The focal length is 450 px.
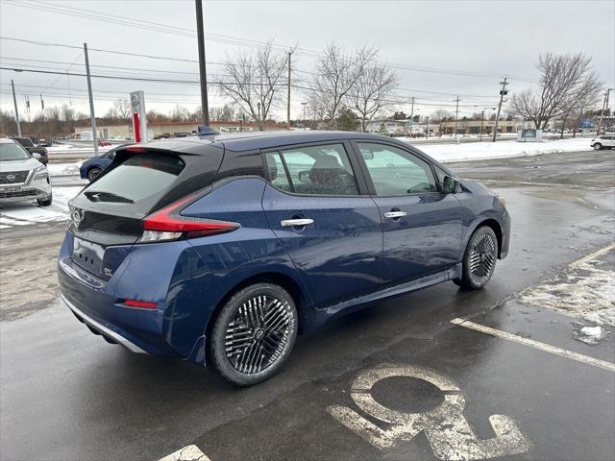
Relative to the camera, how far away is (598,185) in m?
15.2

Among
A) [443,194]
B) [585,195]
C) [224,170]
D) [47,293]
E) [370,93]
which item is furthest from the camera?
[370,93]

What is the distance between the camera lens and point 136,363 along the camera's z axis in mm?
3492

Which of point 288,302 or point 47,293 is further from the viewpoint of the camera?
point 47,293

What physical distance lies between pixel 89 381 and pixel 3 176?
902 cm

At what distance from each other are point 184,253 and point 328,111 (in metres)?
36.1

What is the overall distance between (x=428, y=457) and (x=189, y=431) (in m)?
1.36

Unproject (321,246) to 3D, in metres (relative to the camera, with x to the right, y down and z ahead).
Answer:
(0.10, 0.11, 3.26)

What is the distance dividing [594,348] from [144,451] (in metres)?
3.44

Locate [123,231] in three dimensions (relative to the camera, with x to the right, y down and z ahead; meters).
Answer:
(-1.13, 0.01, 2.79)

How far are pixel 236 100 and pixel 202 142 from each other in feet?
116

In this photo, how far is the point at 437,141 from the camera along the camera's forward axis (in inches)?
2660

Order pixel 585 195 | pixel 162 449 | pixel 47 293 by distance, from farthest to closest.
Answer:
1. pixel 585 195
2. pixel 47 293
3. pixel 162 449

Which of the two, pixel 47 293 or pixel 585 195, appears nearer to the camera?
pixel 47 293

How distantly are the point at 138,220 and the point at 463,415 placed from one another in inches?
90.7

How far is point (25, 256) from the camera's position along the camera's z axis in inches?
264

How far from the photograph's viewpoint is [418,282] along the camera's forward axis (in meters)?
4.15

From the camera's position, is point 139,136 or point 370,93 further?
point 370,93

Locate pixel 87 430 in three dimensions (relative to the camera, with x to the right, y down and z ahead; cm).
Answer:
(-131, 119, 270)

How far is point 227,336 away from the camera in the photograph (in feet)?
9.55

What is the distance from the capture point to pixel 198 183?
2855mm

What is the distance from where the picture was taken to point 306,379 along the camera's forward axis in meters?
3.22

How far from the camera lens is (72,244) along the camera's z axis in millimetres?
3273
